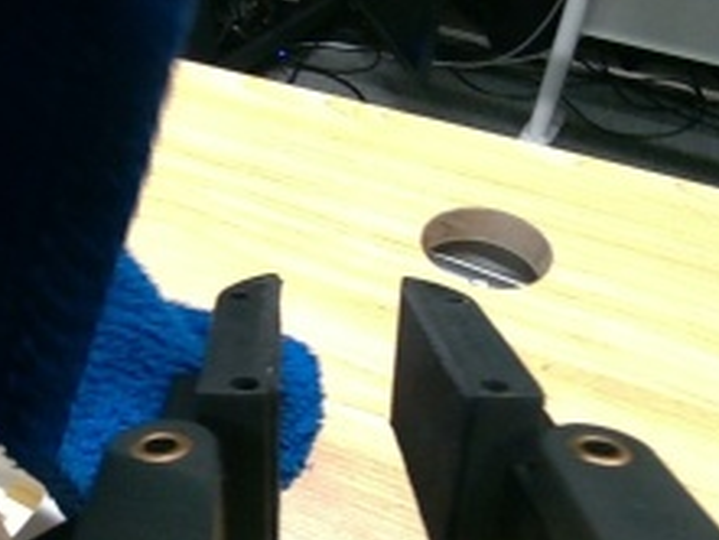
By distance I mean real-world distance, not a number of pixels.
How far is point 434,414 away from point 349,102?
292 mm

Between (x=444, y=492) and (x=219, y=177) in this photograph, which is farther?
(x=219, y=177)

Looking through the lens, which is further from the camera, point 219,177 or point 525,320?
point 219,177

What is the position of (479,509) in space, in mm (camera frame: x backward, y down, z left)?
(-80, 27, -13)

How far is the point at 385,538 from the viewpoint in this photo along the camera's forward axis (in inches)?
7.20

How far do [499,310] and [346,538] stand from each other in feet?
0.34

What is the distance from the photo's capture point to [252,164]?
313 mm

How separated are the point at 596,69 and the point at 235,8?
87.7 centimetres

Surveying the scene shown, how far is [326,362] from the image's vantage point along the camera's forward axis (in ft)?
0.75

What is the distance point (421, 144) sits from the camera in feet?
1.10

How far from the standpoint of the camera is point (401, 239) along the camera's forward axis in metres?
0.28

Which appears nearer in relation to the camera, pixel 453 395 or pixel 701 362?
pixel 453 395

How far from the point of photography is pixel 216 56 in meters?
1.52

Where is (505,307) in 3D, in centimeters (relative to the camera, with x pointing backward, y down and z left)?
(-25.6, 1.4, -5.1)

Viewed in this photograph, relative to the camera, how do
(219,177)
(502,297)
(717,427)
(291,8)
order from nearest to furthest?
(717,427) < (502,297) < (219,177) < (291,8)

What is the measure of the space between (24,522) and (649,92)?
1.87 metres

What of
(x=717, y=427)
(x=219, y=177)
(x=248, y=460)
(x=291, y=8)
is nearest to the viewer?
(x=248, y=460)

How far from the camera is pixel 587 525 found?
0.06m

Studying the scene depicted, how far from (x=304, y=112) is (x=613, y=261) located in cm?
16.0

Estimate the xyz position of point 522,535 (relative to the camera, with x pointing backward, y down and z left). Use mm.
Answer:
(-77, 29, -17)

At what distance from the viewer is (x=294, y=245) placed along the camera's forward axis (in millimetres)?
272

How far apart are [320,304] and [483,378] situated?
171 millimetres

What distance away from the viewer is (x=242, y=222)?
28.1cm
